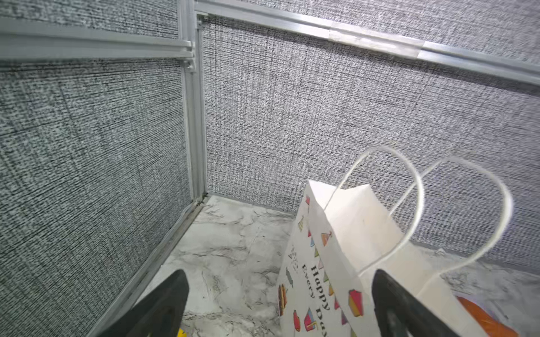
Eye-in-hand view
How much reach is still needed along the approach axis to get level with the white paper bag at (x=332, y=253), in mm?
88
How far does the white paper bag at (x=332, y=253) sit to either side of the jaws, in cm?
right by 6.2
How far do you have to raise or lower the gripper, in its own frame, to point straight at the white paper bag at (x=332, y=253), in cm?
down by 8.1
